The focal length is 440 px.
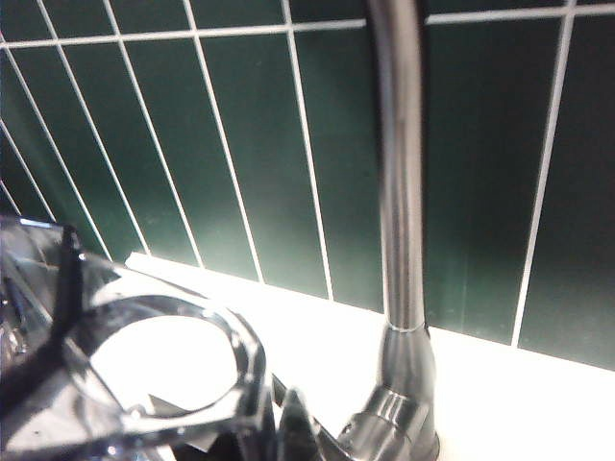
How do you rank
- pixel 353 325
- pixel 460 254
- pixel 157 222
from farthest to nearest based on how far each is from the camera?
pixel 157 222 → pixel 353 325 → pixel 460 254

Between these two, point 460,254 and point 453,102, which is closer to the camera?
point 453,102

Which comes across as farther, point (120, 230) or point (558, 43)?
point (120, 230)

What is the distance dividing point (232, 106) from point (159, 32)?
0.074m

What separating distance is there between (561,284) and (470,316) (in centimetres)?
7.3

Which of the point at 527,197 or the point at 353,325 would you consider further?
the point at 353,325

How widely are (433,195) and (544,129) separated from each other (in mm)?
77

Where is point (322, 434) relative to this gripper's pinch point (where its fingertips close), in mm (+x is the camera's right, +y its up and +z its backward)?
(14, -81, -157)

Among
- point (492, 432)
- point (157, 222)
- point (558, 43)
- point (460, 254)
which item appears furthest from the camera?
point (157, 222)

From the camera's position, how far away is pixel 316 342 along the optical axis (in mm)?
430

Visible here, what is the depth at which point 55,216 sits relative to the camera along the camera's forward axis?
0.557 metres

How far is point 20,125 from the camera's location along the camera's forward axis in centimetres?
47.4

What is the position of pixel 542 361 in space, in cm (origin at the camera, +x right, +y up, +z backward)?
(17.1, -9.9, -32.8)

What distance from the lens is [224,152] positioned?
1.180ft

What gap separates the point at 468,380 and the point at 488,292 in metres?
0.091

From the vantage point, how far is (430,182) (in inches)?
11.46

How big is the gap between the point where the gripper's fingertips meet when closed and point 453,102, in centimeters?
21.4

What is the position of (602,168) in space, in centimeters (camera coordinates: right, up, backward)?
(15.8, 3.3, -24.0)

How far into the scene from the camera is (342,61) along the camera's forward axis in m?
0.271

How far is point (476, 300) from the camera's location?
32.9 cm

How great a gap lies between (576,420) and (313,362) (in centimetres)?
21.7

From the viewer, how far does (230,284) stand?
0.457 meters

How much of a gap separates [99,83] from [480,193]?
32.6 cm

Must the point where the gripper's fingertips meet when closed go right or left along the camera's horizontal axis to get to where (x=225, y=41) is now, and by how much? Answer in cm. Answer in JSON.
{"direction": "left", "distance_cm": 5.1}

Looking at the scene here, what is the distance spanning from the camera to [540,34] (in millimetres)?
218

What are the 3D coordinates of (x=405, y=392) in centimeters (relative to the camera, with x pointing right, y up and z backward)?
(5.9, -10.3, -27.7)

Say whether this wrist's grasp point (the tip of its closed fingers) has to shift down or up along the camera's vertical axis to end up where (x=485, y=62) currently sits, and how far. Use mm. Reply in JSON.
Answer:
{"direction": "up", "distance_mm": 126}
